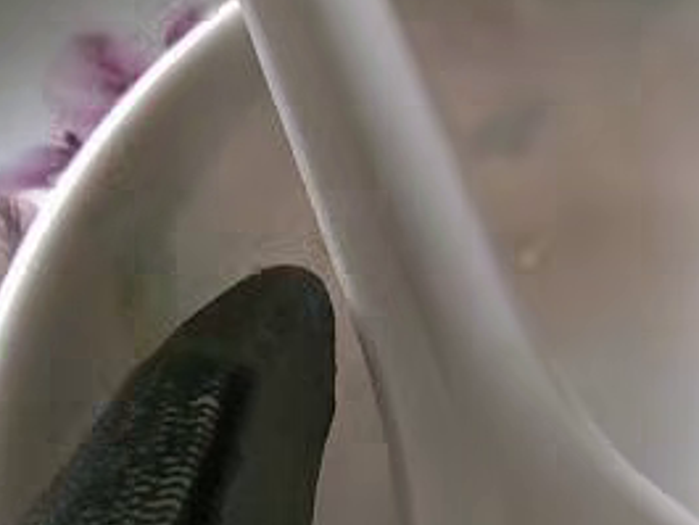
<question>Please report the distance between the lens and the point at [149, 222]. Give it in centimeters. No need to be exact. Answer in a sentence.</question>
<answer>From where the picture was taken, the point at [149, 222] is about 12 cm away.</answer>
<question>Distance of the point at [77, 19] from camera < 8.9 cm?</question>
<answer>no</answer>
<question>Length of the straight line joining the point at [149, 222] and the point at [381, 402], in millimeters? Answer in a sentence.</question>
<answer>Between the point at [149, 222] and the point at [381, 402], the distance is 32 mm.</answer>
